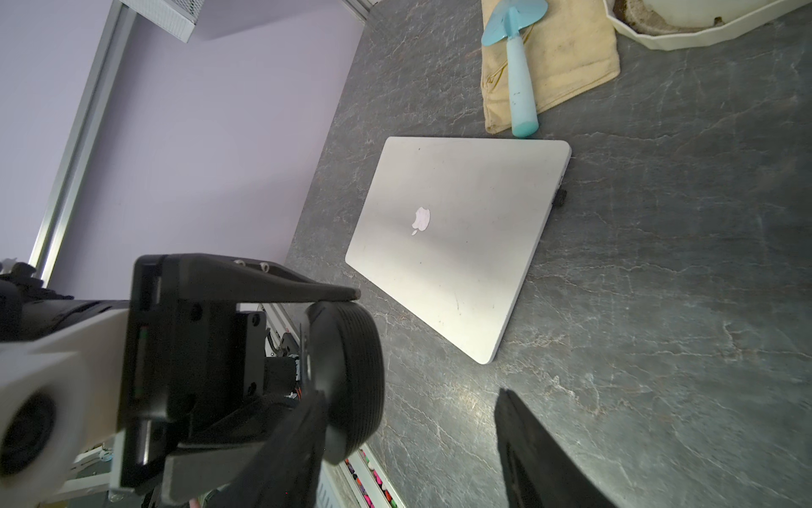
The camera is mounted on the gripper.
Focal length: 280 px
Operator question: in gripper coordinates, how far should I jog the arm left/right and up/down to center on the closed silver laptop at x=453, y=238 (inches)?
2.0 inches to the right, then 2.0 inches down.
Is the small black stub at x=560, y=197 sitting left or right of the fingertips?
Right.
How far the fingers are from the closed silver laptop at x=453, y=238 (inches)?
9.8 inches.
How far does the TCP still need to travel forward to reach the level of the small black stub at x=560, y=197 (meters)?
0.193 meters.
